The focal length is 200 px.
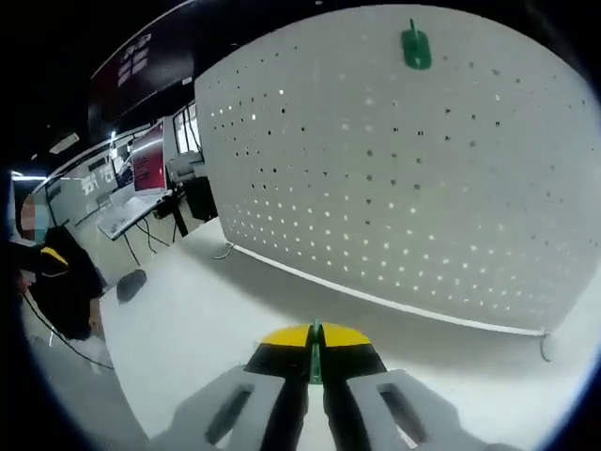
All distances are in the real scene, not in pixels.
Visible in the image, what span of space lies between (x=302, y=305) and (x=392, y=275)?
0.446 feet

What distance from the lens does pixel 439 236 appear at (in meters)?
0.18

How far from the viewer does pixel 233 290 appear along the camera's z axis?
0.31 m

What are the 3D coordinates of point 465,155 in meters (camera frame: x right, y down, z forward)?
(0.137, -0.068, 0.130)

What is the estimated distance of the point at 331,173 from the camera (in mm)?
216

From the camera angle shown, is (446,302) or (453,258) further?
(446,302)

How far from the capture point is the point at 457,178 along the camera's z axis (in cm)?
14.5

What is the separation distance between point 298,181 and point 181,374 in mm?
309

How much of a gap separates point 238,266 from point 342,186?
0.26m

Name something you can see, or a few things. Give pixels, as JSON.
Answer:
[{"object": "thin green hook", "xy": [315, 362]}]

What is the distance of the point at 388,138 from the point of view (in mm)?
164

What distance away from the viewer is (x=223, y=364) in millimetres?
195

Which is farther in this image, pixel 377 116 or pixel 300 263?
pixel 300 263

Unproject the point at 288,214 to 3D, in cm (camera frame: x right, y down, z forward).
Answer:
(-3.4, -2.3, 28.3)

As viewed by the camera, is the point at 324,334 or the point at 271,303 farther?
the point at 271,303

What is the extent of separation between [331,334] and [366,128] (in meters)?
0.18

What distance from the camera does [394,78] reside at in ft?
0.42

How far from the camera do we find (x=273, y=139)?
0.23 meters
